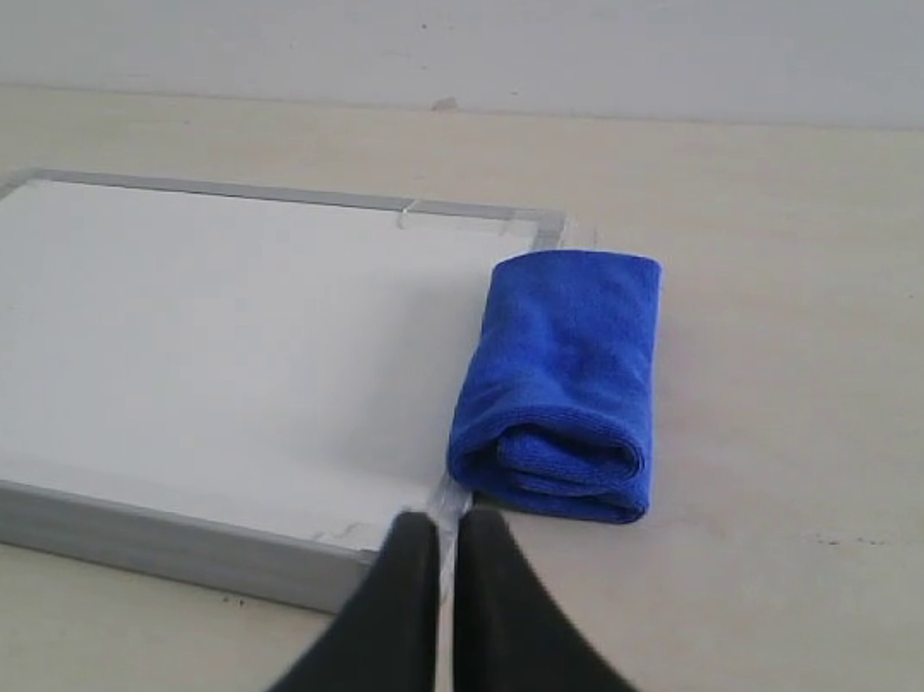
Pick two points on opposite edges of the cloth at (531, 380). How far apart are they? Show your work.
Physical span: about 7.9 cm
Edge pixels: (467, 375), (652, 391)
Span in pixels = sqrt((652 - 467)^2 + (391 - 375)^2) = 186 px
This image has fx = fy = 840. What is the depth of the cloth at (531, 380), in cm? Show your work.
Depth = focal length * physical span / span in pixels = 840 * 7.9 / 186 = 35.7 cm
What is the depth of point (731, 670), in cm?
28.0
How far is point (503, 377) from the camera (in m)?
0.359
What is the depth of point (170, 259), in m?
0.518
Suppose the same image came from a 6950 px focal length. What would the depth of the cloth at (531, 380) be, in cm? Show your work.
Depth = focal length * physical span / span in pixels = 6950 * 7.9 / 186 = 295.2 cm
